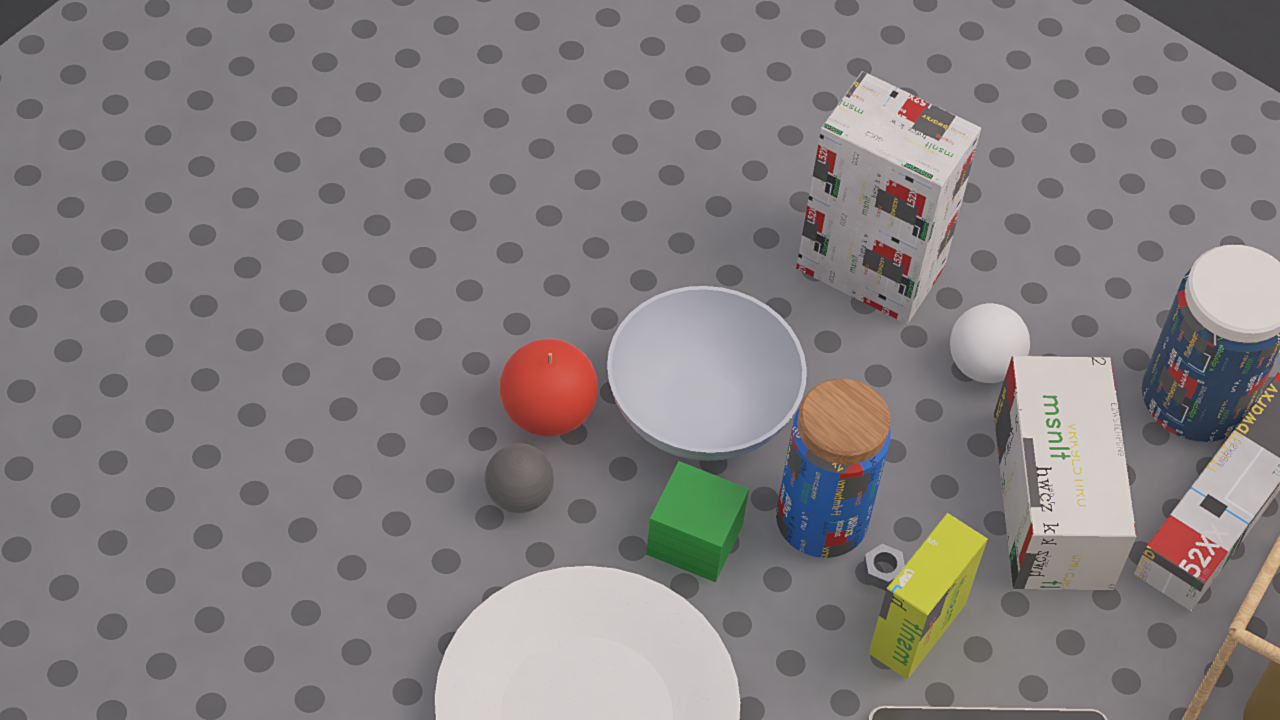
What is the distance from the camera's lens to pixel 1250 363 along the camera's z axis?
1722 millimetres

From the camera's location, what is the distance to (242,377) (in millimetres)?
1798

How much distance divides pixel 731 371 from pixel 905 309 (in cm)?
13.7

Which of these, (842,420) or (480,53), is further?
(480,53)

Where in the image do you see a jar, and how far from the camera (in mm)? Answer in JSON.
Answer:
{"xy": [833, 467], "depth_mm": 1642}

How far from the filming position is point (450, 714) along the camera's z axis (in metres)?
1.639

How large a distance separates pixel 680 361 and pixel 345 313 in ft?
0.803

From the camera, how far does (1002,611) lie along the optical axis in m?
1.726

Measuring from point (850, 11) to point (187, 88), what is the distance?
52.5 cm

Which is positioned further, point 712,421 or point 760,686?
point 712,421

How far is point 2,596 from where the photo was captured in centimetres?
169.1

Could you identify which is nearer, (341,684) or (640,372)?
(341,684)

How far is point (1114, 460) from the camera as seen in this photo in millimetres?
1709

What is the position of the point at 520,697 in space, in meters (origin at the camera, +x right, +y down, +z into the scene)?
(-0.078, 0.222, 1.666)

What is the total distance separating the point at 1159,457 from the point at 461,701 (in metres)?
0.531

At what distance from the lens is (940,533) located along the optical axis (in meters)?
1.650

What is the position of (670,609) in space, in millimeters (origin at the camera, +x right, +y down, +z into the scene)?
(20, 166, 1690)

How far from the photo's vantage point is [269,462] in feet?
5.775
